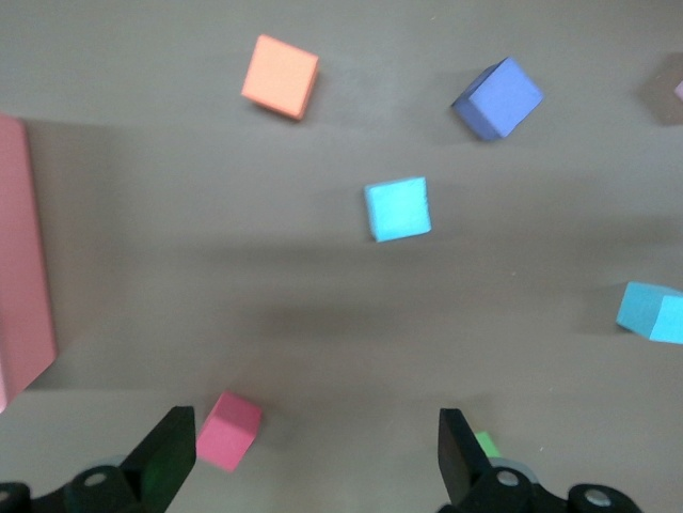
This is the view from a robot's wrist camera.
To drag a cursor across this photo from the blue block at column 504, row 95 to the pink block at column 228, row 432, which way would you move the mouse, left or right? left
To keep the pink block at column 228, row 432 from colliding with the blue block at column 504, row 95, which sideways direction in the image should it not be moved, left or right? right
